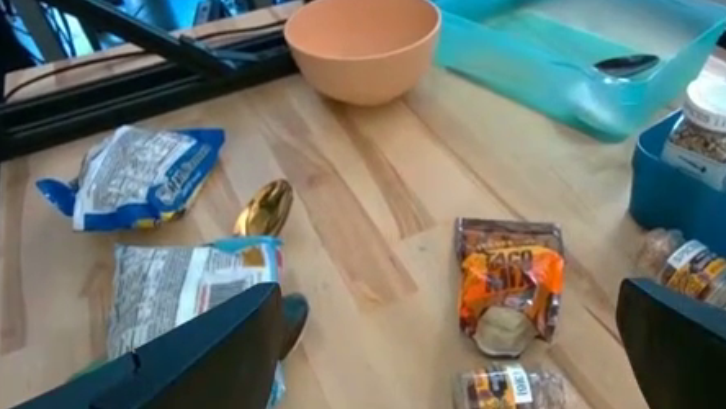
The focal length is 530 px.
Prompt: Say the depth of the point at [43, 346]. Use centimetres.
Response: about 37.0 centimetres

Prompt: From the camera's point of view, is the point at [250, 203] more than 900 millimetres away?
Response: no

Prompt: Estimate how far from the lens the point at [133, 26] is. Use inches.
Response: about 20.0 inches

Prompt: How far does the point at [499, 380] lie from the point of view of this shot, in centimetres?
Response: about 26.9 centimetres

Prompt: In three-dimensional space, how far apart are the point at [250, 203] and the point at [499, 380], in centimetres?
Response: about 23.3 centimetres

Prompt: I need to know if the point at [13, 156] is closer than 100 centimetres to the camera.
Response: yes

